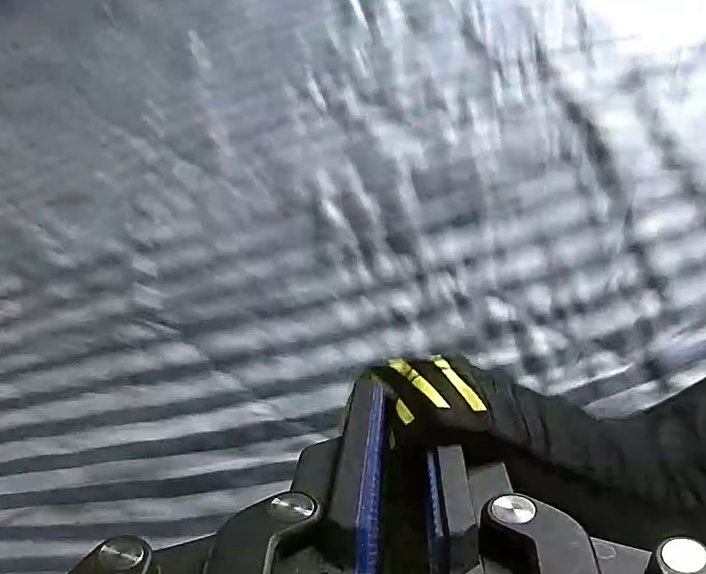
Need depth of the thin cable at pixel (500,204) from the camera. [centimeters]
This image doesn't seem to have a thin cable in it.
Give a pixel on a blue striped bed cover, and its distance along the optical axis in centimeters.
(236,197), 33.9 cm
